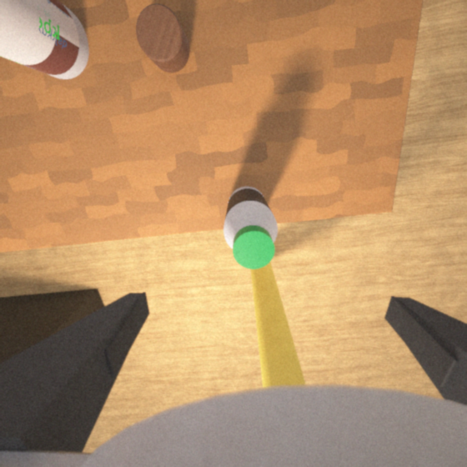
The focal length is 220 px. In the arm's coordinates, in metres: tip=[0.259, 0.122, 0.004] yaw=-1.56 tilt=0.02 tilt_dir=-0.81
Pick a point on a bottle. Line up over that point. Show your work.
Bottle: pixel (251, 237)
Where the gripper would land: (255, 245)
Gap right in the image ~ -0.003 m
Gap up in the image ~ 0.007 m
Image right, in the arm's axes = (cos(yaw), sin(yaw)) = (cos(-1.56), sin(-1.56)) = (0.011, -1.000)
Image up, in the arm's axes = (-sin(yaw), cos(yaw)) = (1.000, 0.011)
Move = gap right * image right + gap up * image up = -0.003 * (0.011, -1.000) + 0.007 * (1.000, 0.011) = (0.007, 0.003) m
New position = tip + move = (0.259, 0.122) + (0.007, 0.003) = (0.266, 0.125) m
Length of the move = sqrt(0.007**2 + 0.003**2) = 0.008 m
Already lined up (within 0.02 m)? 0.008 < 0.02, so yes
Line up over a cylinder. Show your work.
Cylinder: pixel (163, 37)
Where the gripper would land: (255, 245)
Gap right in the image ~ -0.078 m
Gap up in the image ~ 0.155 m
Image right, in the arm's axes = (cos(yaw), sin(yaw)) = (cos(-1.56), sin(-1.56)) = (0.011, -1.000)
Image up, in the arm's axes = (-sin(yaw), cos(yaw)) = (1.000, 0.011)
Move = gap right * image right + gap up * image up = -0.078 * (0.011, -1.000) + 0.155 * (1.000, 0.011) = (0.154, 0.080) m
New position = tip + move = (0.259, 0.122) + (0.154, 0.080) = (0.413, 0.202) m
Length of the move = sqrt(0.154**2 + 0.080**2) = 0.174 m
Already lined up (within 0.02 m)? 0.174 >= 0.02, so no
